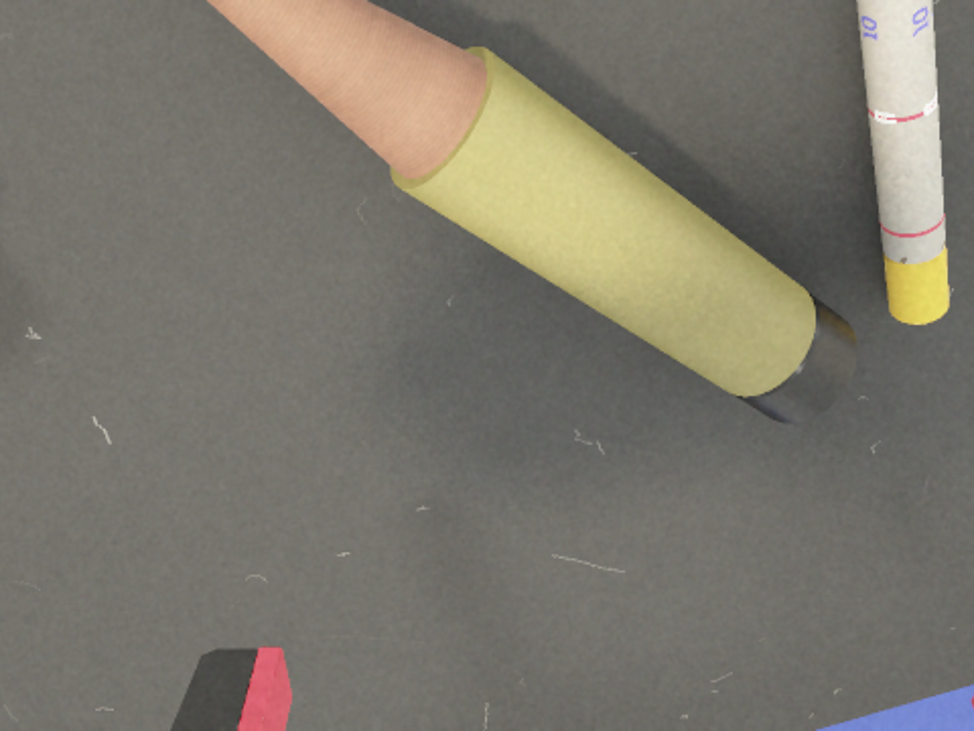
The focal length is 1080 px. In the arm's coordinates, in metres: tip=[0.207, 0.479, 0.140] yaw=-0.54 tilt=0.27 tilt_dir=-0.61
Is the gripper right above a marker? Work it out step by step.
Marker: at (561, 200)
Where the gripper would land: (498, 331)
Offset right in the image ≈ 0.004 m
Offset up in the image ≈ 0.032 m
Image right, in the arm's axes = (cos(yaw), sin(yaw)) = (cos(-0.54), sin(-0.54)) = (0.858, -0.514)
Image up, in the arm's axes = (-sin(yaw), cos(yaw)) = (0.514, 0.858)
Move = offset right × image right + offset up × image up = 0.004 × (0.858, -0.514) + 0.032 × (0.514, 0.858) = (0.020, 0.025) m
Goal = tip + move = (0.207, 0.479) + (0.020, 0.025) = (0.227, 0.504) m
Distance to move = √(0.020² + 0.025²) = 0.032 m
Lined up (within 0.02 m)? 0.032 ≥ 0.02, so no
